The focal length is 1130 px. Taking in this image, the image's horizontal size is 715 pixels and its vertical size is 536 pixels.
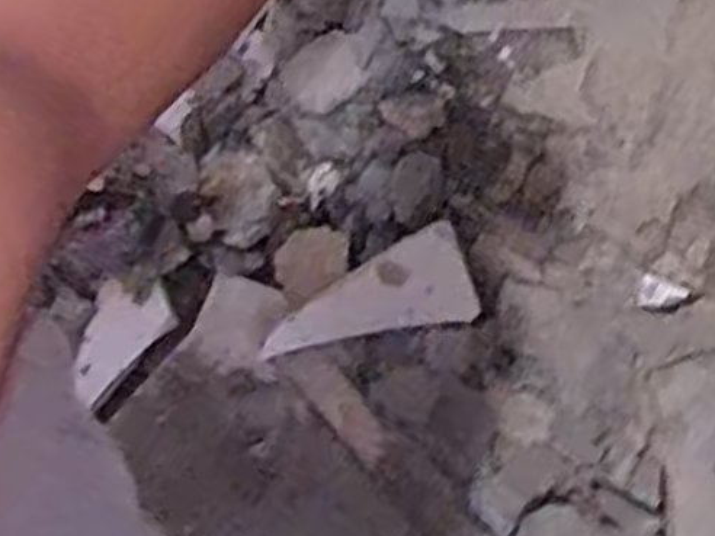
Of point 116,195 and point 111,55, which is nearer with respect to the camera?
point 111,55

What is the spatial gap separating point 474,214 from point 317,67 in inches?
5.54

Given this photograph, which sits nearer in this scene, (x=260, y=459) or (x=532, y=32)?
(x=260, y=459)

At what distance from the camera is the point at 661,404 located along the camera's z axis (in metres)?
0.712

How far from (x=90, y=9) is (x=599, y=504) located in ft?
1.519

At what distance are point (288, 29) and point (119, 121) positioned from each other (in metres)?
0.406

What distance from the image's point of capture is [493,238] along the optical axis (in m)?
0.720

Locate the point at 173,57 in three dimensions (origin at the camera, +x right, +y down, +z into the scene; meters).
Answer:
(-0.060, -0.069, 0.367)

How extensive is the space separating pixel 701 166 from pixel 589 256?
111 millimetres

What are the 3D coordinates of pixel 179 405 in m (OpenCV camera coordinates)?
(-0.112, 0.086, 0.710)

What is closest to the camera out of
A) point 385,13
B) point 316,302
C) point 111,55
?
point 111,55

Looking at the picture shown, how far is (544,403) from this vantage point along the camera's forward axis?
0.701 m

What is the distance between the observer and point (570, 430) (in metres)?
0.701

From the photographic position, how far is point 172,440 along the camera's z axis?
711 mm

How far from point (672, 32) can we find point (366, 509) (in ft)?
1.258

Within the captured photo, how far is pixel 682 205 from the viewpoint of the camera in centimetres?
77.8

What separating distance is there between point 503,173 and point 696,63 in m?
0.164

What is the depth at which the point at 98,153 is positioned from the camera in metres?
0.363

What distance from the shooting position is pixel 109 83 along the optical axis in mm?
354

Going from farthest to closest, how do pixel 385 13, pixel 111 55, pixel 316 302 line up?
pixel 385 13 > pixel 316 302 > pixel 111 55

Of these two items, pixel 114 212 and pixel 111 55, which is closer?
pixel 111 55

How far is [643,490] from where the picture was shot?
69.7cm

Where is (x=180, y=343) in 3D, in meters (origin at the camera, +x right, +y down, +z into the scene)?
(-0.115, 0.049, 0.732)
